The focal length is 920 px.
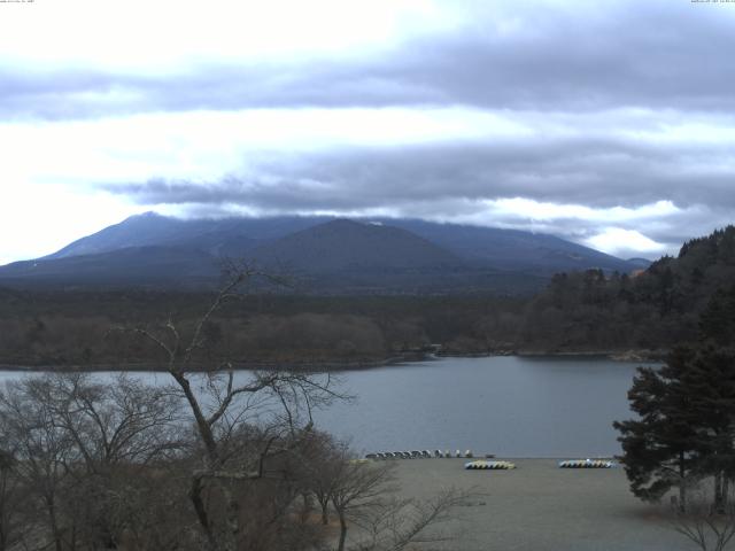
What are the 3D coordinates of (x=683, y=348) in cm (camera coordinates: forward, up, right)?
(2264, -180, 782)

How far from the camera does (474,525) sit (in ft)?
72.5

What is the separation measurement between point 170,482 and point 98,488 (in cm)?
84

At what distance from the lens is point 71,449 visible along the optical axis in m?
16.0

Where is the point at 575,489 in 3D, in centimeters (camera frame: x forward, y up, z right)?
(2728, -638, 621)

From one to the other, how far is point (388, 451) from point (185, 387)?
31009 mm

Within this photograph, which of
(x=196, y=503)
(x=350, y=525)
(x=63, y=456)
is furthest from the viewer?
(x=350, y=525)

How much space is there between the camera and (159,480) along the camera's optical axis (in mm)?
11312

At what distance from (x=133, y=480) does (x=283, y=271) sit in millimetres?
4975

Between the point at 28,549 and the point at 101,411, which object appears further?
the point at 101,411

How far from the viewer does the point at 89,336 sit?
7681cm

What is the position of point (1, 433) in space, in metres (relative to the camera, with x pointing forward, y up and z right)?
(16.39, -2.83, -6.54)

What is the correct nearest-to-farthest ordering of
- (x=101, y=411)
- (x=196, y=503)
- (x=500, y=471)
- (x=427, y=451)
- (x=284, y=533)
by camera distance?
(x=196, y=503) → (x=284, y=533) → (x=101, y=411) → (x=500, y=471) → (x=427, y=451)

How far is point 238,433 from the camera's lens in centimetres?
1007

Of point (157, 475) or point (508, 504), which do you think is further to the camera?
point (508, 504)

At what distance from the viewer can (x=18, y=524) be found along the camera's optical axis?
1402 cm

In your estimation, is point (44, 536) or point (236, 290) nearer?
point (236, 290)

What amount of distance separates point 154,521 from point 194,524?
2.02ft

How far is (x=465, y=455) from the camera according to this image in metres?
36.2

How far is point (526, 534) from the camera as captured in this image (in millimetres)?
20984

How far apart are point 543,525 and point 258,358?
51.1 m

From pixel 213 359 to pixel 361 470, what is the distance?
39.7ft

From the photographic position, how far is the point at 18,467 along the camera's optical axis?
15133mm
